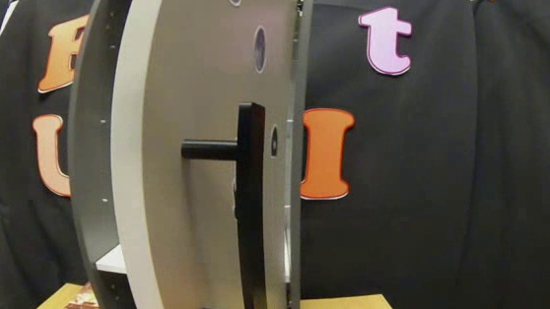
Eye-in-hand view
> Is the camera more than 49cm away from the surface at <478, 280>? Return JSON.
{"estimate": true}
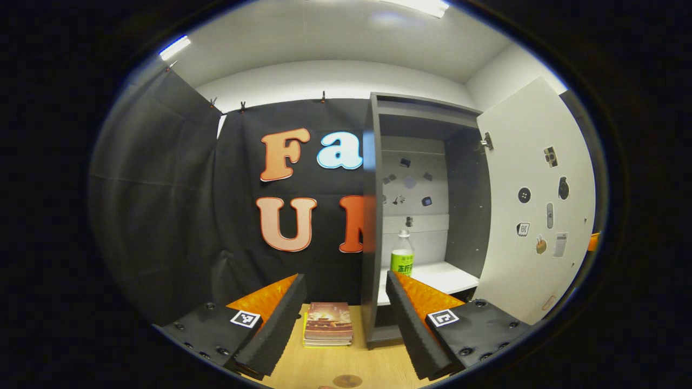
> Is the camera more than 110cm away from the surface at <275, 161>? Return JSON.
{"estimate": false}
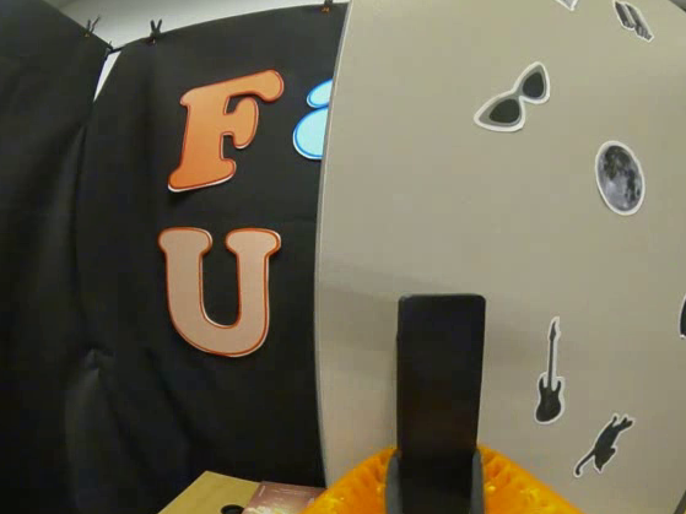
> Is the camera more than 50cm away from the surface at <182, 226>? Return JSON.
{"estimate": true}
